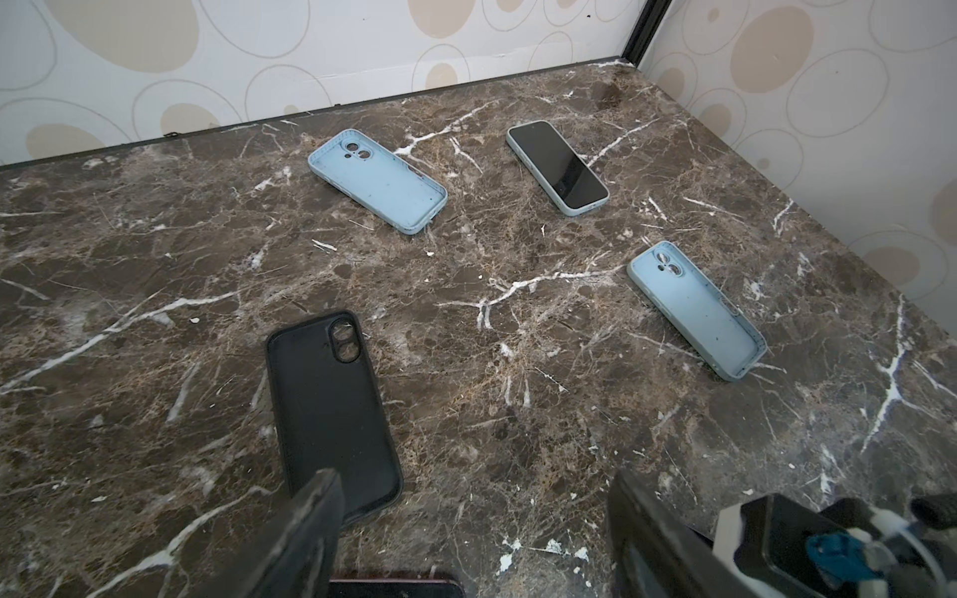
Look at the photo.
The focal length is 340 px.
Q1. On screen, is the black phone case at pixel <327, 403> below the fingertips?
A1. no

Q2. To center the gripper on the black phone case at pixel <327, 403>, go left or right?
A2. left

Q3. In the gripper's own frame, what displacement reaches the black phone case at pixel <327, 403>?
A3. 11.1 centimeters left, 9.6 centimeters down, 13.8 centimeters forward

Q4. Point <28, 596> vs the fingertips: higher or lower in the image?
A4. lower

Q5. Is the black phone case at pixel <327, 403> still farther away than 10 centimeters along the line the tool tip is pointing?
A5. yes

